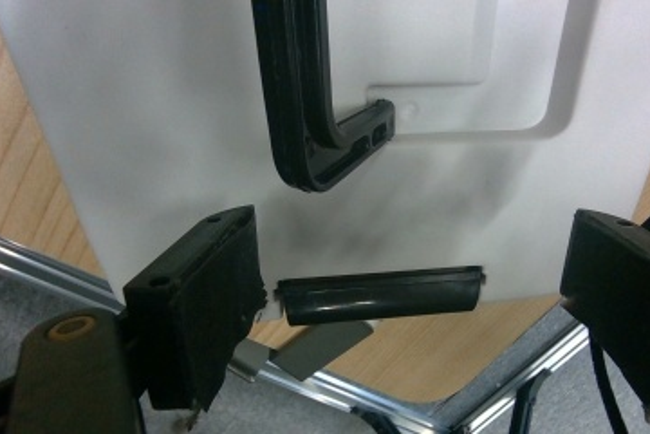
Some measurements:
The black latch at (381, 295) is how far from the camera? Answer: 12.9 centimeters.
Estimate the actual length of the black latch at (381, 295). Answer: 6.6 centimeters.
